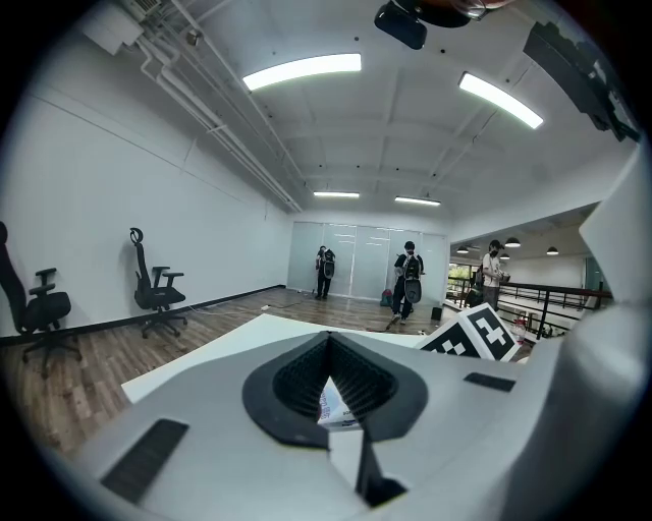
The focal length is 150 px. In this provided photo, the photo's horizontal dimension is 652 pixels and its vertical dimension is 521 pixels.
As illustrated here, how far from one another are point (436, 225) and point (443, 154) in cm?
238.9

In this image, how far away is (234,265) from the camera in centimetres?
285.1

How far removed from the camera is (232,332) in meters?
0.451

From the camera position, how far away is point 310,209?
4987 mm

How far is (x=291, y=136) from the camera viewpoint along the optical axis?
267.5 cm

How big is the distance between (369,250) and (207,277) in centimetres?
412.5

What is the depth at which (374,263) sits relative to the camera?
455.1cm

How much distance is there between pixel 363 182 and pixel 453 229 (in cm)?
322.4

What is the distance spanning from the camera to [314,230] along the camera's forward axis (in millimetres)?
4902

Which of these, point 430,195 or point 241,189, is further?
point 430,195

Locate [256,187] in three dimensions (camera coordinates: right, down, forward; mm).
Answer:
(-1646, -1683, 3245)

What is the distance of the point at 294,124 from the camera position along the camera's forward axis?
2.454 meters

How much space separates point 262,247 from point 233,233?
0.996m

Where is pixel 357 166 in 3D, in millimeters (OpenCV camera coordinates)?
(808, -2456, 3664)

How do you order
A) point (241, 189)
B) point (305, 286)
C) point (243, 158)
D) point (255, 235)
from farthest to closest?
1. point (305, 286)
2. point (255, 235)
3. point (241, 189)
4. point (243, 158)

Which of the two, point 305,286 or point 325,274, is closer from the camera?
point 325,274

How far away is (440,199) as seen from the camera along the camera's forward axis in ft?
13.622
